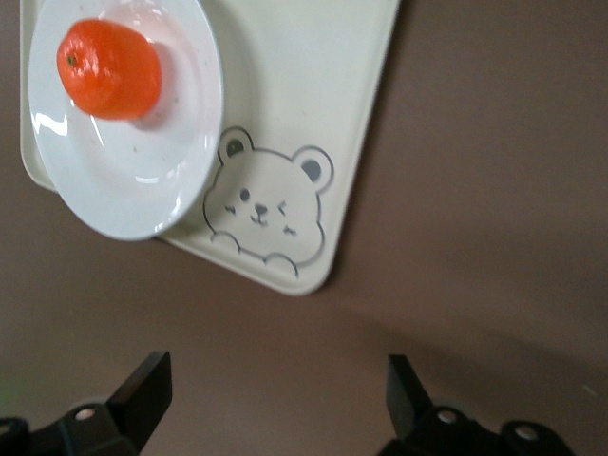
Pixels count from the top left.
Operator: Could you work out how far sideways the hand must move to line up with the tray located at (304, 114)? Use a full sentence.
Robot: The TCP must translate sideways to align with the tray located at (304, 114), by 11 mm to the right.
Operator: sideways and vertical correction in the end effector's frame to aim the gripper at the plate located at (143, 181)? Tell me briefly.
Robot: Move 140 mm to the left and 83 mm up.
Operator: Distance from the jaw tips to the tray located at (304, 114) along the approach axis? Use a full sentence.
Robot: Along the gripper's pointing direction, the tray located at (304, 114) lies ahead of the fingertips by 119 mm.
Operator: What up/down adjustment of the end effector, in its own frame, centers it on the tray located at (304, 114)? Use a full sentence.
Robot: On the wrist cam picture, the tray located at (304, 114) is away from where the fingers aim, vertically, by 131 mm up.
